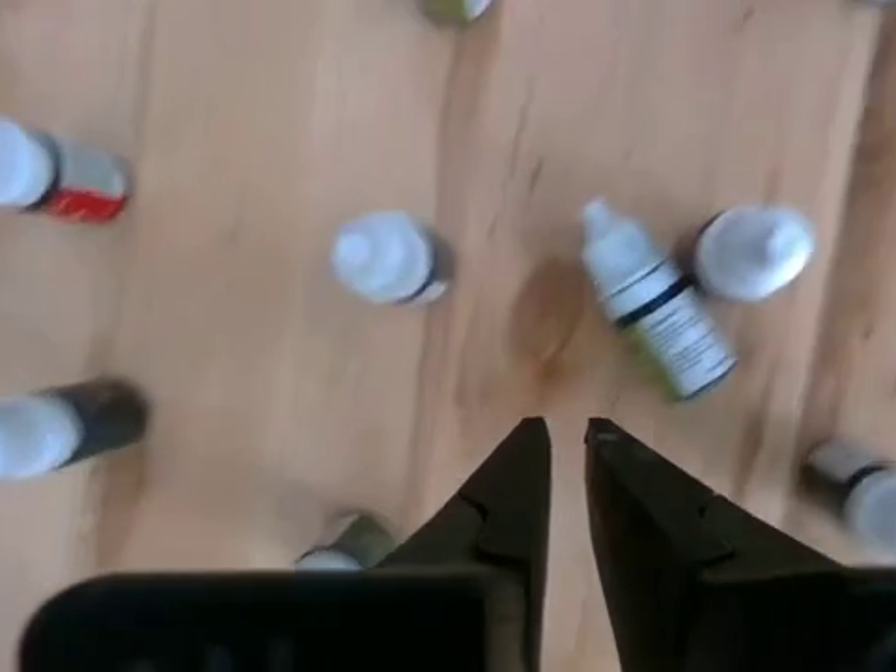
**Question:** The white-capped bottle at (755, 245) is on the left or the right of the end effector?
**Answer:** Right

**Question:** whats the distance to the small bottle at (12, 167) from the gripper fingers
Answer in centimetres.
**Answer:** Roughly 12.8 centimeters

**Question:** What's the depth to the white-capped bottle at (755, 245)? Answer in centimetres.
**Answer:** Roughly 10.7 centimeters

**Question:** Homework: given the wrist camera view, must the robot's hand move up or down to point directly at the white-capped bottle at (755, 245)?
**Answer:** Up

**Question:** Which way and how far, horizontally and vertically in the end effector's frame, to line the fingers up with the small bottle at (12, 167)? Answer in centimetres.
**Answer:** Left by 11.5 centimeters, up by 4.5 centimeters

